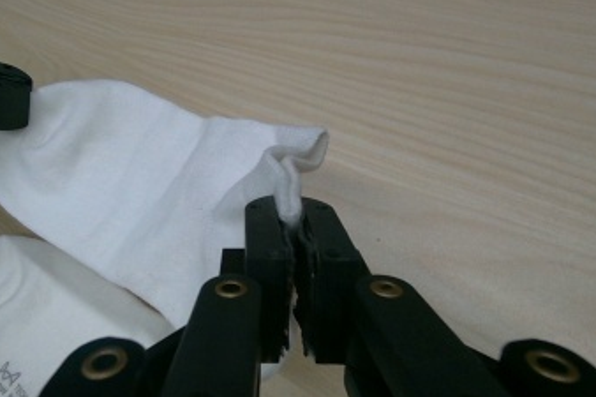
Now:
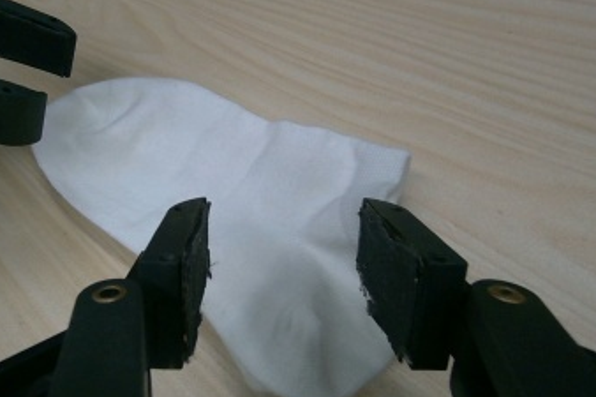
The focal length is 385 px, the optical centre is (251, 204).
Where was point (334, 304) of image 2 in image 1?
hidden
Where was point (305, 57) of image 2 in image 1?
[228, 113]
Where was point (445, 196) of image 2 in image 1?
hidden
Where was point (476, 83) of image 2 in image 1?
[365, 127]
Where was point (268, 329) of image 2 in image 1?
hidden
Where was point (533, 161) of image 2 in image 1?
[406, 193]
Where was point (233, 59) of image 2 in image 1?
hidden
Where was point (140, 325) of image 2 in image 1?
on the gripper
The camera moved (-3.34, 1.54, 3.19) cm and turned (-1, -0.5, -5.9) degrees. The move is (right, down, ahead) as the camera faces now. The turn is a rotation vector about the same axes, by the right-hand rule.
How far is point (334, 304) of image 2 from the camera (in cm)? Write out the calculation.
Same point in image 1: hidden, so can't triangulate
Depth ≈ 10.5 cm
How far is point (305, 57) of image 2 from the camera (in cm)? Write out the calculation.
Same point in image 1: (228, 113)
Lens distortion: small
Without the rotation = (228, 113) rotated by (1, 0.5, 5.9) degrees = (241, 104)
Shift in x = 241 − 305 = -64 px
Pixels from centre = 241 − 251 = -10 px
Depth = (focal length × move right − pixels from centre × move ahead) / shift = (385 × (-3.34) − (-10) × 3.19) / (-64) = (-1285.9 − (-31.9)) / (-64) = -1254 / (-64) = 19.6 cm
